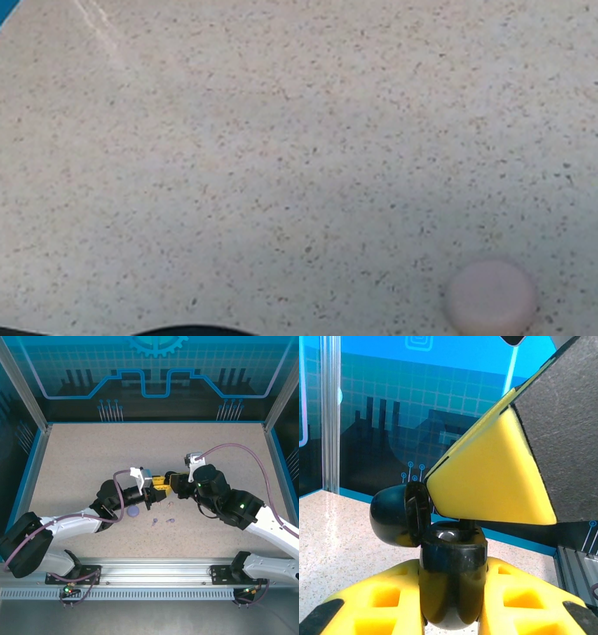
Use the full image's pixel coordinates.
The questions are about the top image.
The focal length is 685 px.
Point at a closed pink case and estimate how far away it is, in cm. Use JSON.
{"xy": [491, 300], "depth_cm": 38.4}
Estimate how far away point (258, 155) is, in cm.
52.2
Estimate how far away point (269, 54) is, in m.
0.580
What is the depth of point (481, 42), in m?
0.506
